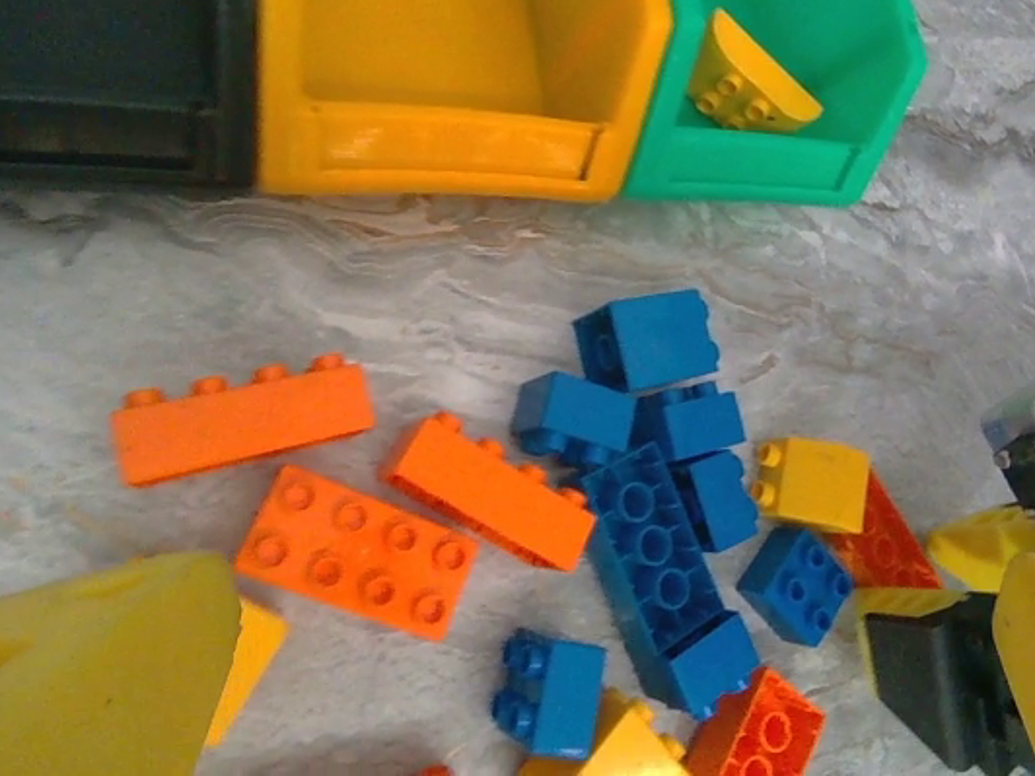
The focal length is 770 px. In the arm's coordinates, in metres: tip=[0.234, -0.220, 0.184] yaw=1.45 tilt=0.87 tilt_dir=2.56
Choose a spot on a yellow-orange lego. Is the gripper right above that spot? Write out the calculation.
Yellow-orange lego: pixel (460, 475)
Spot straight below the gripper: (372, 569)
Gap right in the picture ≈ 0.021 m
Gap up in the picture ≈ 0.027 m
Picture right, in the arm's axes = (cos(yaw), sin(yaw)) = (cos(1.45), sin(1.45)) = (0.121, 0.993)
Picture up, in the arm's axes = (-sin(yaw), cos(yaw)) = (-0.993, 0.121)
Move = gap right × picture right + gap up × picture up = 0.021 × (0.121, 0.993) + 0.027 × (-0.993, 0.121) = (-0.024, 0.024) m
Goal = tip + move = (0.234, -0.220) + (-0.024, 0.024) = (0.210, -0.196) m
Length of the move = √((-0.024)² + 0.024²) = 0.034 m
Lined up (within 0.02 m)? 0.034 ≥ 0.02, so no
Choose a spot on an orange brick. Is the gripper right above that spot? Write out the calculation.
Orange brick: pixel (329, 543)
Spot straight below the gripper: (372, 569)
Gap right in the picture ≈ -0.012 m
Gap up in the picture ≈ 0.007 m
Picture right, in the arm's axes = (cos(yaw), sin(yaw)) = (cos(1.45), sin(1.45)) = (0.121, 0.993)
Picture up, in the arm's axes = (-sin(yaw), cos(yaw)) = (-0.993, 0.121)
Move = gap right × picture right + gap up × picture up = -0.012 × (0.121, 0.993) + 0.007 × (-0.993, 0.121) = (-0.008, -0.011) m
Goal = tip + move = (0.234, -0.220) + (-0.008, -0.011) = (0.226, -0.231) m
Length of the move = √((-0.008)² + (-0.011)²) = 0.014 m
Lined up (within 0.02 m)? 0.014 < 0.02, so yes
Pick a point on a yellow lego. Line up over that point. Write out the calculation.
Yellow lego: pixel (814, 483)
Spot straight below the gripper: (372, 569)
Gap right in the picture ≈ 0.164 m
Gap up in the picture ≈ 0.031 m
Picture right, in the arm's axes = (cos(yaw), sin(yaw)) = (cos(1.45), sin(1.45)) = (0.121, 0.993)
Picture up, in the arm's axes = (-sin(yaw), cos(yaw)) = (-0.993, 0.121)
Move = gap right × picture right + gap up × picture up = 0.164 × (0.121, 0.993) + 0.031 × (-0.993, 0.121) = (-0.011, 0.167) m
Goal = tip + move = (0.234, -0.220) + (-0.011, 0.167) = (0.223, -0.053) m
Length of the move = √((-0.011)² + 0.167²) = 0.167 m
Already lined up (within 0.02 m)? 0.167 ≥ 0.02, so no
